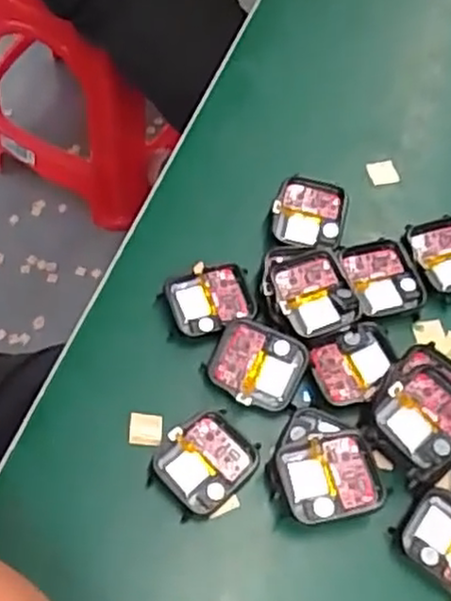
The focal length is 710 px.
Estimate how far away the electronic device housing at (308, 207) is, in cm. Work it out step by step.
Opposite edges: (270, 211), (345, 211)
True size ~ 4.1 cm
Size in pixels = 345 - 270 = 75 px
Distance = focal length * true size / size in pixels = 710 * 4.1 / 75 = 38.8 cm
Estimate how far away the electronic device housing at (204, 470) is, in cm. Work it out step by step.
Opposite edges: (234, 428), (172, 493)
True size ~ 4.2 cm
Size in pixels = sqrt((234 - 172)**2 + (493 - 428)**2) = 90 px
Distance = focal length * true size / size in pixels = 710 * 4.2 / 90 = 33.1 cm
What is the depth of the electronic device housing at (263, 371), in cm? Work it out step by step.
Opposite edges: (214, 349), (299, 385)
True size ~ 4.5 cm
Size in pixels = sqrt((299 - 214)**2 + (385 - 349)**2) = 92 px
Distance = focal length * true size / size in pixels = 710 * 4.5 / 92 = 34.7 cm
